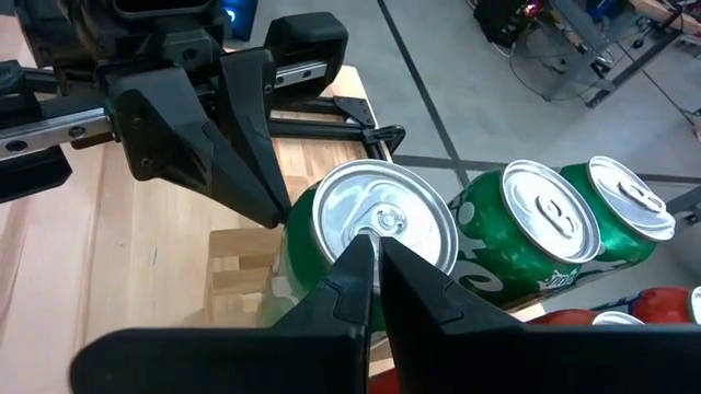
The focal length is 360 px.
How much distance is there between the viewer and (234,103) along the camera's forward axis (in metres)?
0.16

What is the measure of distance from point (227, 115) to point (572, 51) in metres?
3.39

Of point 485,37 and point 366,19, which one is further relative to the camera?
point 485,37

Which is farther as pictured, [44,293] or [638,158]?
[638,158]

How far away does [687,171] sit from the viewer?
2942mm

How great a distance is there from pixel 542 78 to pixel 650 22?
0.73 metres

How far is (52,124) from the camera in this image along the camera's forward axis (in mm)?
143

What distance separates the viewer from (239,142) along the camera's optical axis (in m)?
0.17

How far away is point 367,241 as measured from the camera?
0.330 feet

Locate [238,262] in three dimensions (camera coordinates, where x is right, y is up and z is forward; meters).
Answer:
(-0.068, -0.043, 0.224)

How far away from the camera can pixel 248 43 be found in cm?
192.1

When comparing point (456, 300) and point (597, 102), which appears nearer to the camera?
point (456, 300)

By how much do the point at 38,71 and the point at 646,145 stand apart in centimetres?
384.5

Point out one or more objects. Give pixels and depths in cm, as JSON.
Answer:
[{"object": "green Sprite can", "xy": [377, 223], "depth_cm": 12.1}]

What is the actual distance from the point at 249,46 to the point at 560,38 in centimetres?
249.0

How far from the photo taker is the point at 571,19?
263.0 cm

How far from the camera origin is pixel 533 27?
9.861 feet

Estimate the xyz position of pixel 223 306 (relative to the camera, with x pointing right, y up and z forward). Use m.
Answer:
(-0.072, -0.066, 0.207)
